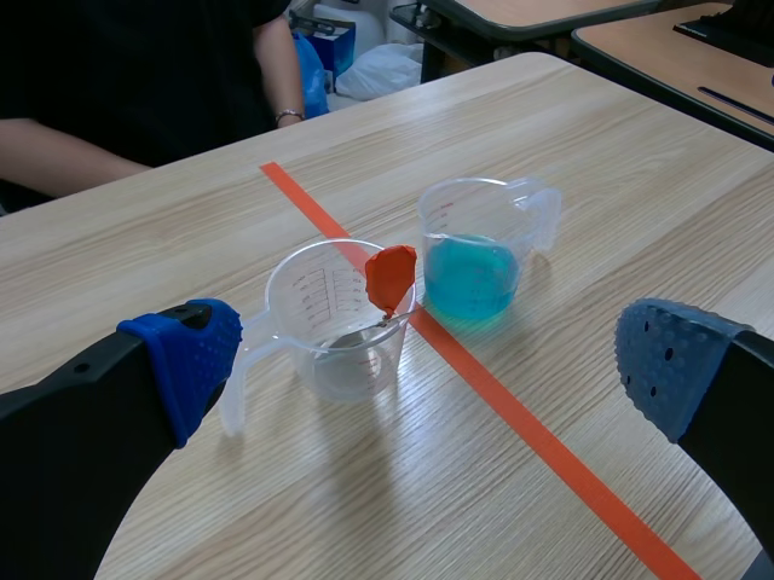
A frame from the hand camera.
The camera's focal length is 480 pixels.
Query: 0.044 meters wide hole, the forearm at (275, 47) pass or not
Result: Nope
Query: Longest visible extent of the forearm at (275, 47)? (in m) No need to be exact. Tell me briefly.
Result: It's 0.15 meters long.
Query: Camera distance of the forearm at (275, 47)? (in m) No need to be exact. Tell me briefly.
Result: Around 0.81 meters.
